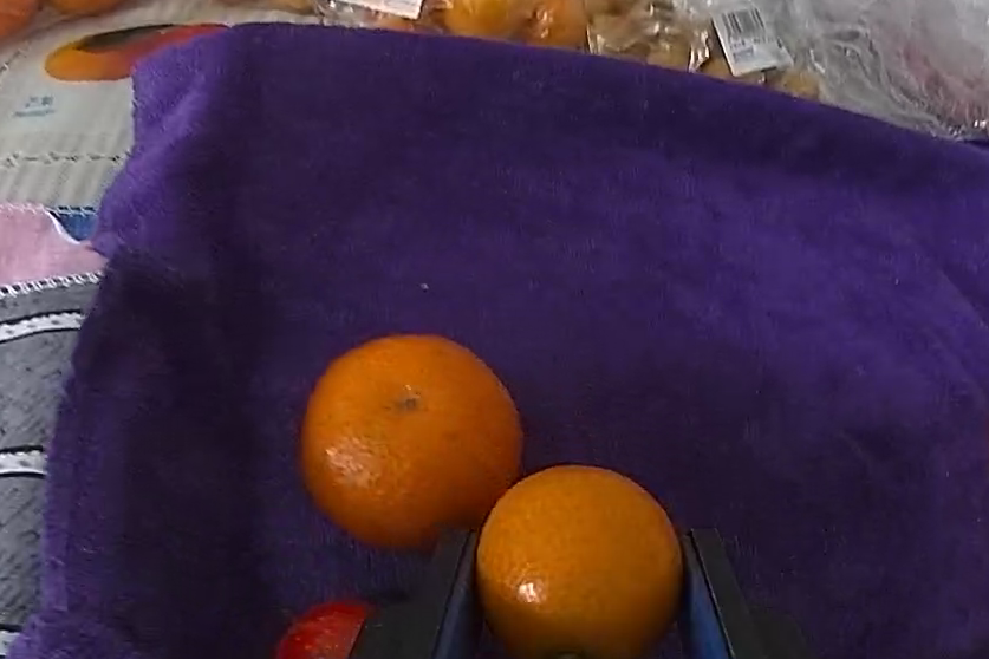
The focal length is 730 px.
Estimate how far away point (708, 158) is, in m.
0.238
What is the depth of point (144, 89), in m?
0.165
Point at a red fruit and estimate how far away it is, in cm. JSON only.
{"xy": [325, 634], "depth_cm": 10.7}
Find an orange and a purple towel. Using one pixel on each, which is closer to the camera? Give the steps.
Orange: pixel (410, 426), depth ~ 12.3 cm
Purple towel: pixel (757, 304), depth ~ 21.5 cm
Comparison: 12.3 < 21.5
Closer: orange
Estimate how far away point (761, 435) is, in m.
0.185
